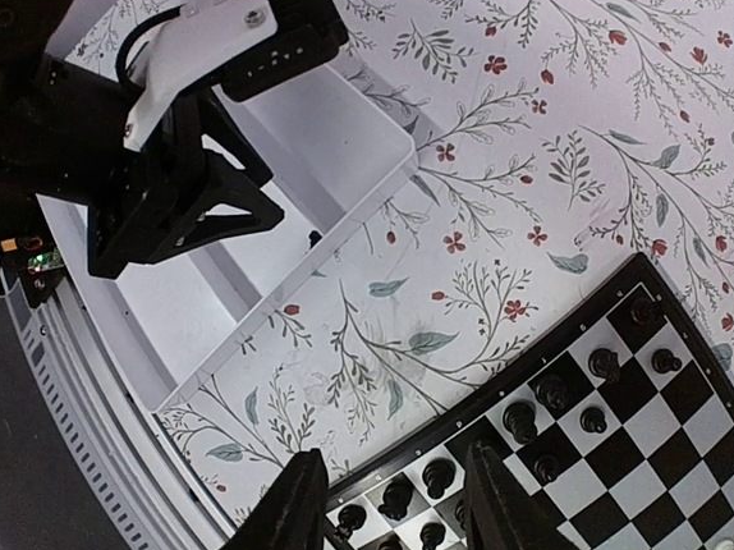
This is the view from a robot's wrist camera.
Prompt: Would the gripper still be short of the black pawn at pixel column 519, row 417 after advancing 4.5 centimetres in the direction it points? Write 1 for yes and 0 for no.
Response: 1

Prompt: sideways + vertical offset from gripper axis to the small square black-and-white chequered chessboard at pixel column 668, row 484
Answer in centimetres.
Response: right 18.3, down 14.5

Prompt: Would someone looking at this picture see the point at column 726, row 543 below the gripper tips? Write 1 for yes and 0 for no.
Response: 1

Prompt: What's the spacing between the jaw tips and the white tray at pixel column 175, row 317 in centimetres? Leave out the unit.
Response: 27.1

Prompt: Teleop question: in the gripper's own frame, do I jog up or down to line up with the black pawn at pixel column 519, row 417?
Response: down

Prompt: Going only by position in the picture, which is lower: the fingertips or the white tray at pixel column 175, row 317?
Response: the fingertips

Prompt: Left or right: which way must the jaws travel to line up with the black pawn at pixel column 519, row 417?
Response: right

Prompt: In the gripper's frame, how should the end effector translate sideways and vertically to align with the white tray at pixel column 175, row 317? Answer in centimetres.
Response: left 16.4, down 9.5

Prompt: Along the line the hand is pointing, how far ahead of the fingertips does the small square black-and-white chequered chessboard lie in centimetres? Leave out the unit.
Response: 6.5

